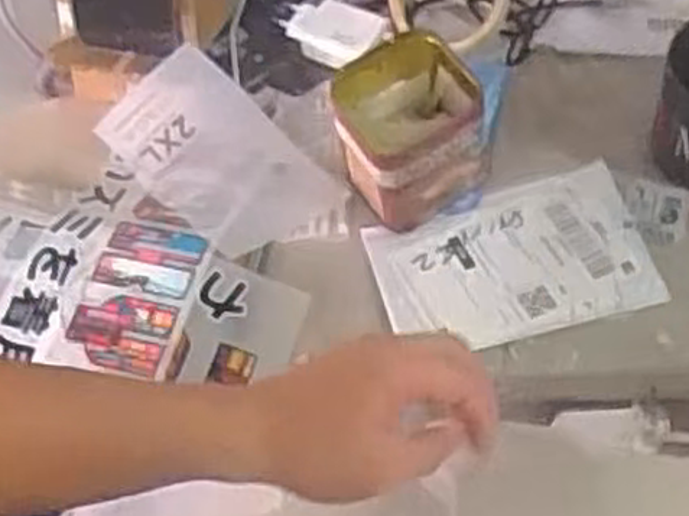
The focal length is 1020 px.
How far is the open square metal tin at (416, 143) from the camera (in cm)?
71.2
